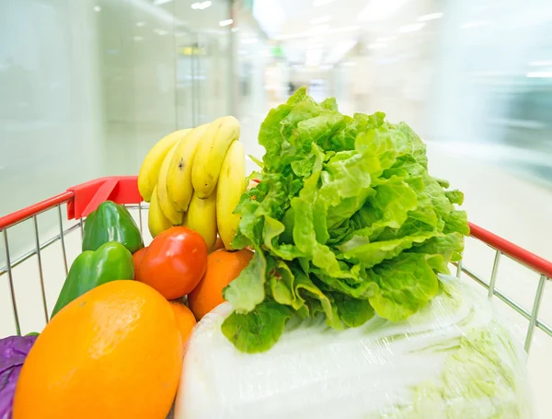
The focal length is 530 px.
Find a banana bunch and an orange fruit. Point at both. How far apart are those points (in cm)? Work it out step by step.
Banana bunch: pixel (196, 180), depth: about 59.5 cm
Orange fruit: pixel (217, 280), depth: about 56.6 cm
Gap across the image: about 11.1 cm
Depth gap = 59.5 - 56.6 = 2.9 cm
Total distance = sqrt(gap across the image^2 + depth gap^2) = sqrt(11.1^2 + 2.9^2) = 11.5 cm
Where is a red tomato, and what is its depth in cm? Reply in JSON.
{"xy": [174, 262], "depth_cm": 53.5}
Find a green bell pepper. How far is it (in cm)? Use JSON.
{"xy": [96, 272], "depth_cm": 52.7}
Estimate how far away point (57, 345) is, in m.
0.414
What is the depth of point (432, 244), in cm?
50.0
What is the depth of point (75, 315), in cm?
43.0
